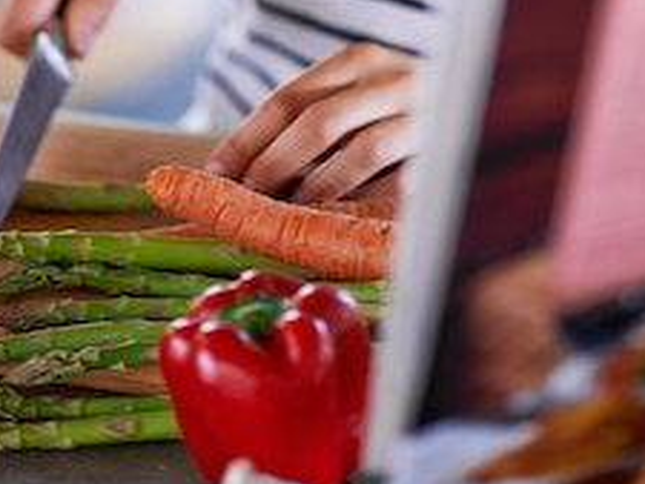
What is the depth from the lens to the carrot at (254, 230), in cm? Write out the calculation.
Edges: (147, 193), (390, 257)
Physical span across the line of sight ≈ 10.4 cm
Apparent span = √((390 - 147)² + (257 - 193)²) = 251 px
Focal length ≈ 4180 px
Distance from the camera = focal length × physical span / apparent span = 4180 × 10.4 / 251 = 173.2 cm
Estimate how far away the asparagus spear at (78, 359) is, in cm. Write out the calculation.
Edges: (6, 374), (158, 342)
Physical span across the line of sight ≈ 6.2 cm
Apparent span = √((158 - 6)² + (374 - 342)²) = 155 px
Distance from the camera = focal length × physical span / apparent span = 4180 × 6.2 / 155 = 167.2 cm
